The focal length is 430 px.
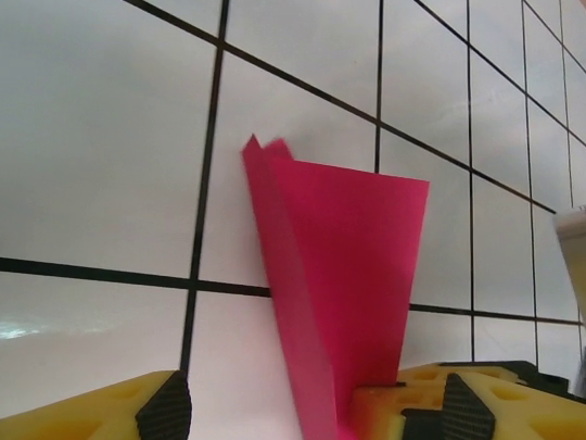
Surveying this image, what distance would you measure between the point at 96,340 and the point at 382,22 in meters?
0.23

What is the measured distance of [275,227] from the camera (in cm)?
17.4

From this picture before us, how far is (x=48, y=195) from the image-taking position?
13.5 cm

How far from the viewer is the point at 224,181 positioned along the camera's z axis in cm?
17.4

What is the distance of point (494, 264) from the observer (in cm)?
30.5

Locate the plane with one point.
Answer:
[341,265]

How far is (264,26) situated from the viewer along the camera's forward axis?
0.20 metres

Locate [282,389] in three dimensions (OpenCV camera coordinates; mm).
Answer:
(-4, 71, 178)

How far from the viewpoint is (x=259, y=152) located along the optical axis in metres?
0.18

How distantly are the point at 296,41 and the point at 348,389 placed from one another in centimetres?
16.2

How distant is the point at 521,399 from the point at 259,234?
124 mm

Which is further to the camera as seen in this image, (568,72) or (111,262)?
(568,72)

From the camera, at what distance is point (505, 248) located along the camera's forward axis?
1.047ft

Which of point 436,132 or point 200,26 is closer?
point 200,26

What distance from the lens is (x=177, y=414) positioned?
0.286 ft

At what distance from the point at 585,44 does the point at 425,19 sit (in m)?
0.37

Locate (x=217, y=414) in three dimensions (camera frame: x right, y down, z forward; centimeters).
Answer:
(-2.8, 7.3, 15.8)

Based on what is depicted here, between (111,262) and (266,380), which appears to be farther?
(266,380)
